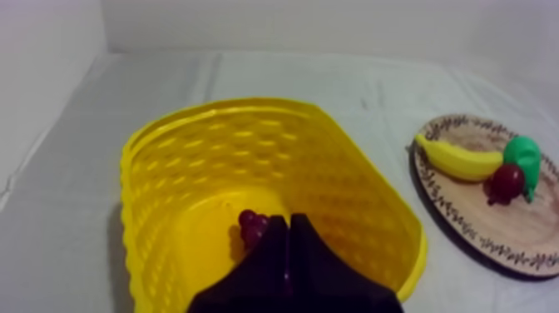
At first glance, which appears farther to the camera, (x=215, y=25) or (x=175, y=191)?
(x=215, y=25)

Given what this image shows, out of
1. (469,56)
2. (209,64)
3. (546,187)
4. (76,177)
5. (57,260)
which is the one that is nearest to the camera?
(57,260)

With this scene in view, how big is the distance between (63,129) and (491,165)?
0.648 m

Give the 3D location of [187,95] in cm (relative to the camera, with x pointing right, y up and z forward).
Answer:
(-15.3, 10.6, 51.4)

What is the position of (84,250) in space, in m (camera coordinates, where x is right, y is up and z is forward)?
(-0.208, -0.097, 0.287)

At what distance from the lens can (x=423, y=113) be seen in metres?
0.525

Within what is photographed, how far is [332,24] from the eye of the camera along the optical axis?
2.089 ft

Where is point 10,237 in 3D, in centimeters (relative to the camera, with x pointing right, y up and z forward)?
(-32.5, -9.5, 27.8)

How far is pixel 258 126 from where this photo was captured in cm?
30.1

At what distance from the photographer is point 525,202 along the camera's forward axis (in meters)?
0.375

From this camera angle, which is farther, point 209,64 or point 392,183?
point 209,64

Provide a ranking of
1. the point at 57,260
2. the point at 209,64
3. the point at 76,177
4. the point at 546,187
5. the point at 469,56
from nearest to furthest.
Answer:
the point at 57,260, the point at 76,177, the point at 546,187, the point at 209,64, the point at 469,56

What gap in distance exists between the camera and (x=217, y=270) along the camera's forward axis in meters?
0.269

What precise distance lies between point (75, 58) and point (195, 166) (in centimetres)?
41.8

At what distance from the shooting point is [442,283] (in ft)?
0.954

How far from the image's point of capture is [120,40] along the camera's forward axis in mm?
624

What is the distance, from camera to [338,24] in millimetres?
637

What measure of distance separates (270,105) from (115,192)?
0.715 feet

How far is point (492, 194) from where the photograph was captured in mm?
378

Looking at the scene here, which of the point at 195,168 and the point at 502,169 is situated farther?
the point at 502,169

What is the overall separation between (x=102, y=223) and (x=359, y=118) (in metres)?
0.395

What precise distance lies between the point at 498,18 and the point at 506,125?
0.999ft

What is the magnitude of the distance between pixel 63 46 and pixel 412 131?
61.9cm
